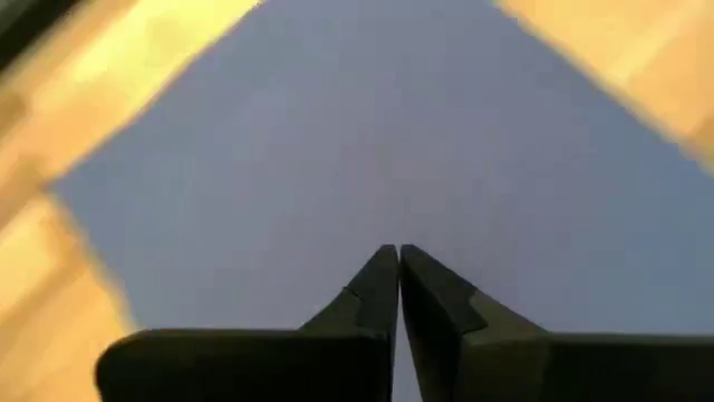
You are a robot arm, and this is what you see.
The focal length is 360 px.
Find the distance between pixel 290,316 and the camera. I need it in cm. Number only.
15.6
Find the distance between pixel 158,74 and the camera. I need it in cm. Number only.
20.5
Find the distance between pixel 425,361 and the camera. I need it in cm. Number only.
7.6
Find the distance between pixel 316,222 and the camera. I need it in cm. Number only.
16.5
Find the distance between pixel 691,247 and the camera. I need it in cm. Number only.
13.5
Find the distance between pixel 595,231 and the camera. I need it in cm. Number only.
14.2
